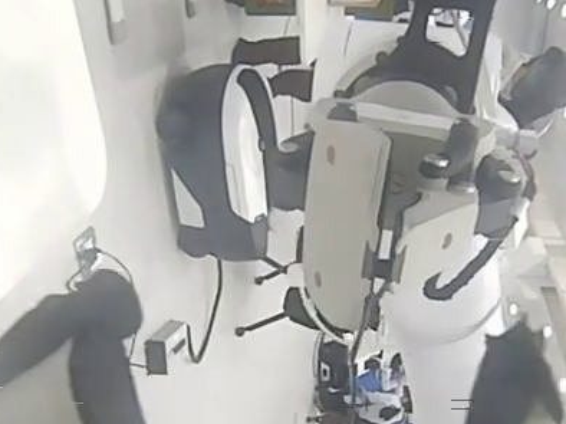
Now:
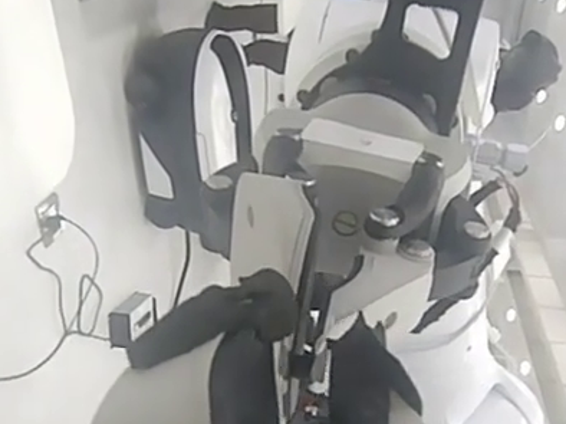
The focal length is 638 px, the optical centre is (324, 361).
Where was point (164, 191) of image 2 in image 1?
[196, 221]
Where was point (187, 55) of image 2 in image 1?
[215, 89]
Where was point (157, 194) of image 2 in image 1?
[189, 224]
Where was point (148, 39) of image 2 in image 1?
[177, 77]
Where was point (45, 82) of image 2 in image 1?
[79, 117]
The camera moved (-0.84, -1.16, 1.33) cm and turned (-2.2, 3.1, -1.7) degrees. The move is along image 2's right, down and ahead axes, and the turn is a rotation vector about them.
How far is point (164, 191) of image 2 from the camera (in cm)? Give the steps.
Match in image 1: (196, 221)
Lens distortion: small
Corrected for the turn = (196, 221) rotated by (2.2, -3.1, 1.7) degrees = (163, 189)
Disparity in y = 189 − 191 = -2 px, too small to triangulate
Estimated depth ≈ 232.8 cm
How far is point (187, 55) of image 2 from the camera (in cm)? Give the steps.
Match in image 1: (215, 89)
Lens distortion: small
Corrected for the turn = (215, 89) rotated by (2.2, -3.1, 1.7) degrees = (186, 53)
Disparity in y = 53 − 55 = -2 px, too small to triangulate
Estimated depth ≈ 210.8 cm
